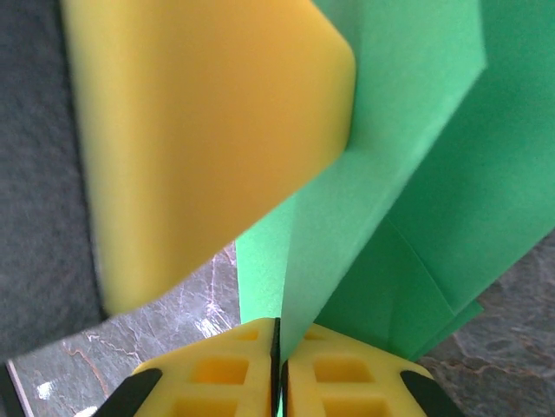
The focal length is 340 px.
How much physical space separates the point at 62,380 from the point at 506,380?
0.800 ft

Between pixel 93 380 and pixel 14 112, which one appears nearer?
pixel 14 112

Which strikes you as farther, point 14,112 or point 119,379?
point 119,379

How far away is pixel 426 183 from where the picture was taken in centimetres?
7.1

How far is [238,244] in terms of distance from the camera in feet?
0.345

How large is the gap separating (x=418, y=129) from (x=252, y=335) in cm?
5.8

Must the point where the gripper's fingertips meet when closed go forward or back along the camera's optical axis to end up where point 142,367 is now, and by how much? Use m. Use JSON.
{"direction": "back", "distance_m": 0.028}

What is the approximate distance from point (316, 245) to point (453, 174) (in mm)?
31

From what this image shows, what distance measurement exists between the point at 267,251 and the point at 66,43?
0.266ft

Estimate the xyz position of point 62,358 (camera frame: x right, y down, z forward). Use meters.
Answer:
(-0.136, 0.095, 0.209)

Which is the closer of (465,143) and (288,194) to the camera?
(288,194)

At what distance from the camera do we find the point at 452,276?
0.070m

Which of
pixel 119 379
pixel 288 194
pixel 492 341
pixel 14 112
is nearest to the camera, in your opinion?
pixel 14 112

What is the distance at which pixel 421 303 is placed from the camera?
2.96 inches

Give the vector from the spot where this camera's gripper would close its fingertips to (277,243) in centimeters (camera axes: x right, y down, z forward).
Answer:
(-0.1, -2.4, 0.3)

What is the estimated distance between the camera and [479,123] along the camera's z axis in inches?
2.51

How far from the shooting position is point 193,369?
66 millimetres

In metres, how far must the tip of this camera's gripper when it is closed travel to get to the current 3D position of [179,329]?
0.055

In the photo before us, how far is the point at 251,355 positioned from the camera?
0.069 m

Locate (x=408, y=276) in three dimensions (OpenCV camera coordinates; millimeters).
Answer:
(29, 16, 77)

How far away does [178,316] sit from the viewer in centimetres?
13.0

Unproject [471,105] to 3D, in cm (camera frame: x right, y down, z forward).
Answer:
(3.6, -1.9, 6.4)

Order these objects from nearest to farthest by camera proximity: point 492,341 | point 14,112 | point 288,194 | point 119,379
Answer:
point 14,112 < point 288,194 < point 492,341 < point 119,379

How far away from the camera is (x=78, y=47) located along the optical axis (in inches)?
0.85

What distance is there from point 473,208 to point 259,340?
5.3 cm

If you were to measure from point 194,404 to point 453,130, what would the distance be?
0.229 feet

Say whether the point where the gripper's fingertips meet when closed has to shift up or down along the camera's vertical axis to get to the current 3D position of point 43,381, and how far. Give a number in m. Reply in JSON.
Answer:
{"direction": "down", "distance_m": 0.087}
